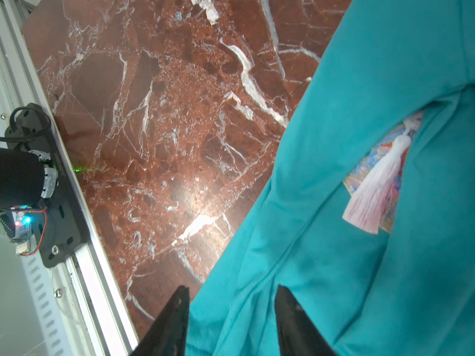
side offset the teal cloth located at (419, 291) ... Right 130 mm
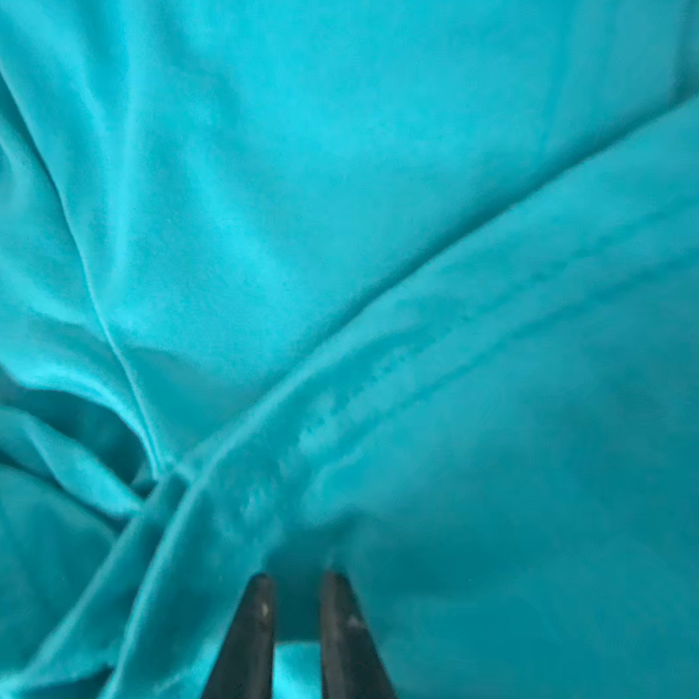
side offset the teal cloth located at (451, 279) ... Right 30 mm
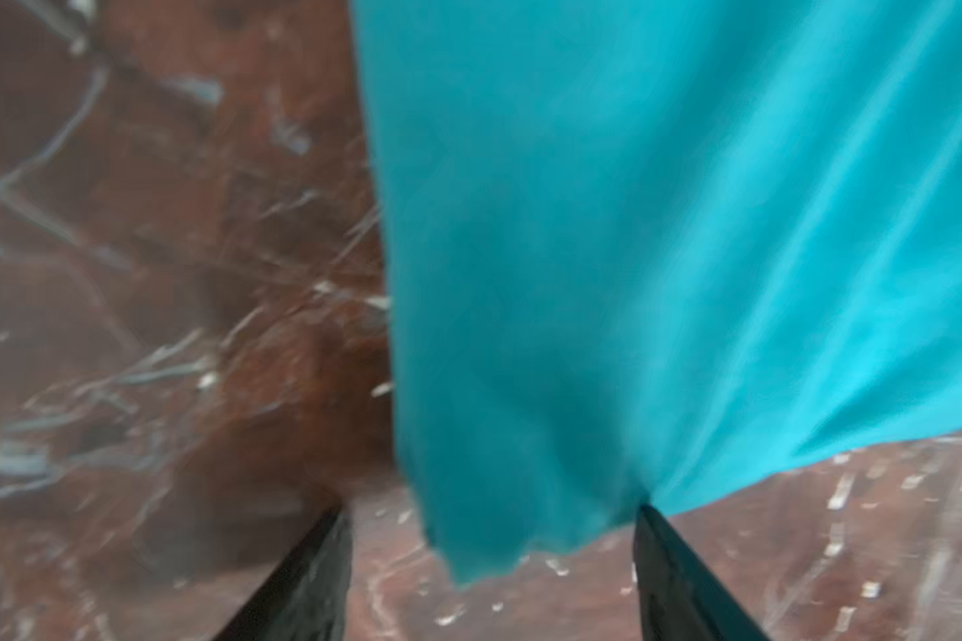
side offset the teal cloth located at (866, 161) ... Right 76 mm
